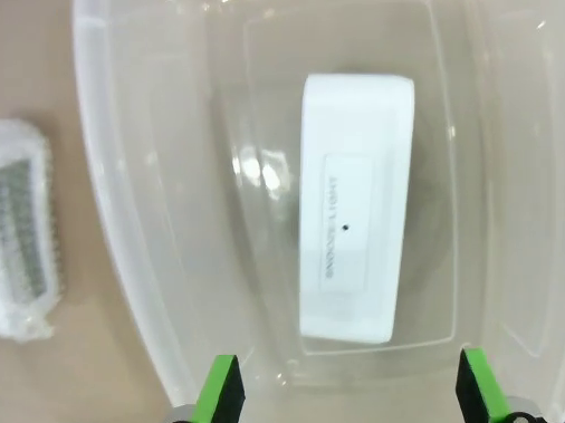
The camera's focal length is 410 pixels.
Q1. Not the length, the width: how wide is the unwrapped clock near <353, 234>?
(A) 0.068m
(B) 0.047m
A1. B

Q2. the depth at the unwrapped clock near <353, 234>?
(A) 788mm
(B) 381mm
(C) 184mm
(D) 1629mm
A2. C

